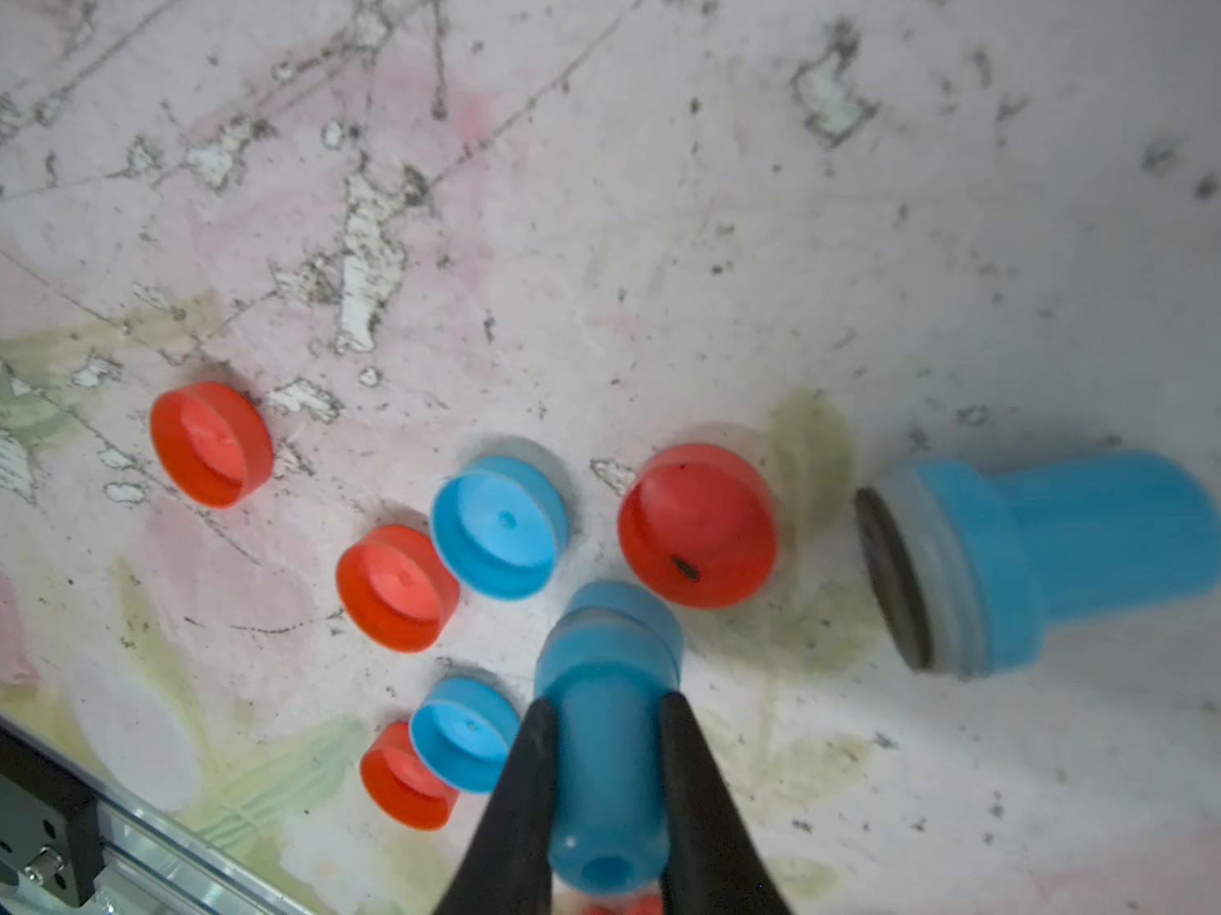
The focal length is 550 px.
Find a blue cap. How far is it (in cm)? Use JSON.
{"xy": [500, 527], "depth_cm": 11.0}
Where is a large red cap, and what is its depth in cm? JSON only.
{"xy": [696, 527], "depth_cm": 9.6}
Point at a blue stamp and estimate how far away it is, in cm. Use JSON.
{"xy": [608, 658], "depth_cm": 9.4}
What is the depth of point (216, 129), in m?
0.10
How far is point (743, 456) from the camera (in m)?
0.09
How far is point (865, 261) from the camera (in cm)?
7.7
